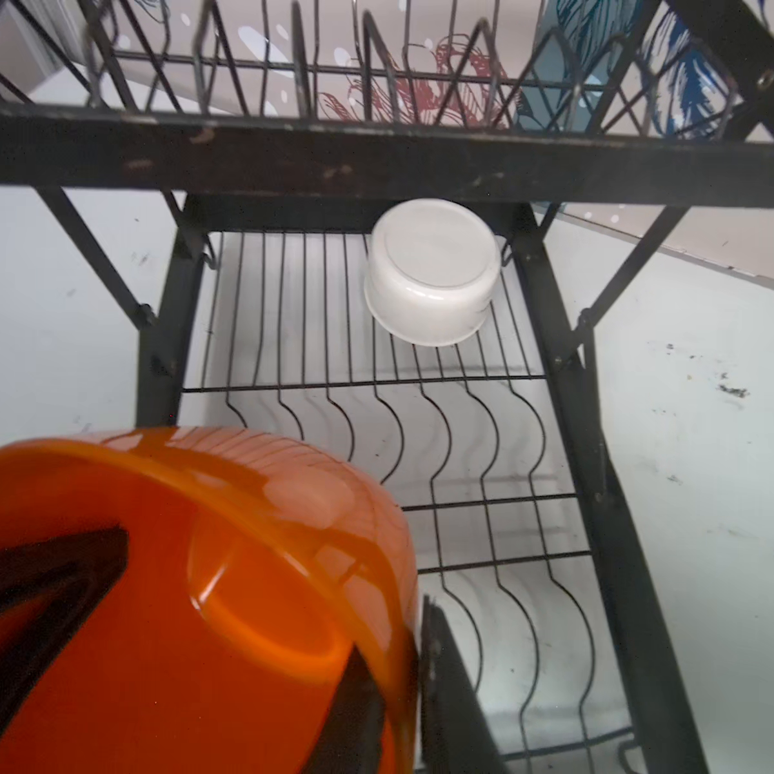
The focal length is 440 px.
Prompt: To end up at the white bowl at 435,264, should the orange bowl at 195,675 be nudged left or right?
Response: Right.

Prompt: To be horizontally centred in the wrist-camera photo, does the dish rack at 556,525 need to move right or left?
Response: Left.

Prompt: Would getting the orange bowl at 195,675 to the white bowl at 435,264 involve moving it closer to the camera or farther from the camera?
Response: Farther.

Prompt: Against the dish rack at 556,525, is the orange bowl at 195,675 farther from or nearer to the camera? Reply farther or closer.
Response: Closer.

Prompt: Up or down: where is the white bowl at 435,264 in the image relative to the orange bowl at 195,675?
Response: Up.

Prompt: Is the dish rack at 556,525 down or up from the white bowl at 435,264, going by the image?
Response: Down.

